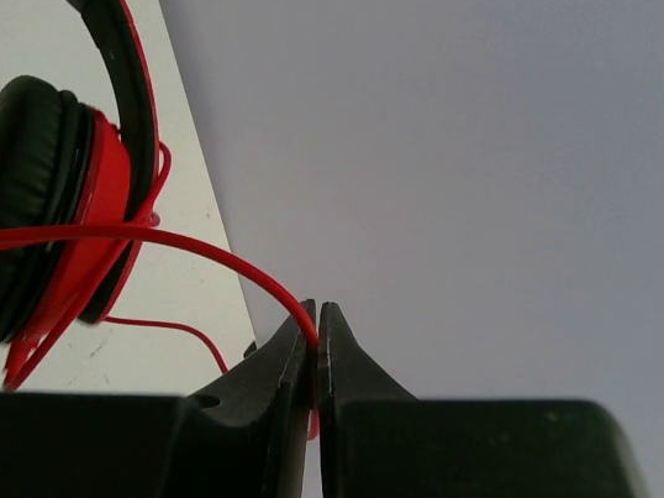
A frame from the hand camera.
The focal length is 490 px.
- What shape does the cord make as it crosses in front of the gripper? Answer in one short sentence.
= It makes a smooth arch that curves over and then bends downward.
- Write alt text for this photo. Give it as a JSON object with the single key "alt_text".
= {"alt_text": "Red and black headphones with a red cord on a pale surface, seen past the dark fingers of a gripper, with a plain grey area to the right."}
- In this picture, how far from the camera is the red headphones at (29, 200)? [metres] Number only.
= 0.146
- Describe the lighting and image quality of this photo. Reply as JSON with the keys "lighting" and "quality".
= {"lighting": "dim and fairly even, with the gripper in deep shadow", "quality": "grainy and a little soft"}
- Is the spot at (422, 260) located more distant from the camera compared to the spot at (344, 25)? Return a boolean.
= True
